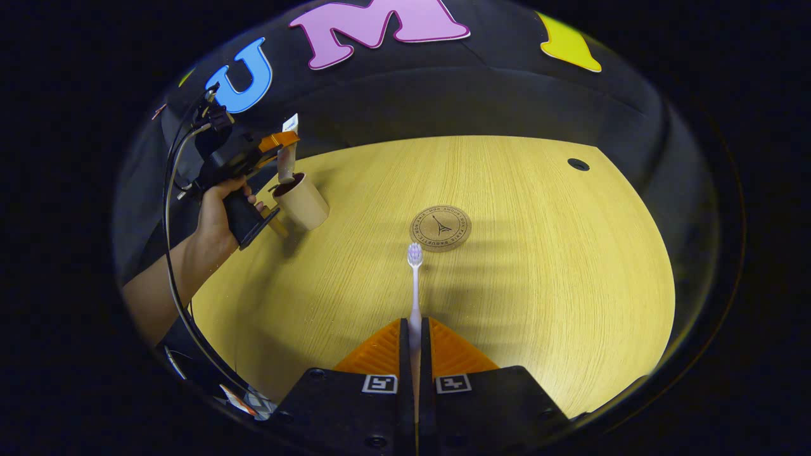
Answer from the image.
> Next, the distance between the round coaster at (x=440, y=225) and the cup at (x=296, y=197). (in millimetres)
Close to 242 mm.
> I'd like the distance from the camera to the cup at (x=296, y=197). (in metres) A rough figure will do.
Maybe 0.30 m.
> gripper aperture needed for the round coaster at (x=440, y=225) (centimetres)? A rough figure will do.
It's about 9 cm across.
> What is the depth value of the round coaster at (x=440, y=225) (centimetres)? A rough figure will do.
It's about 30 cm away.
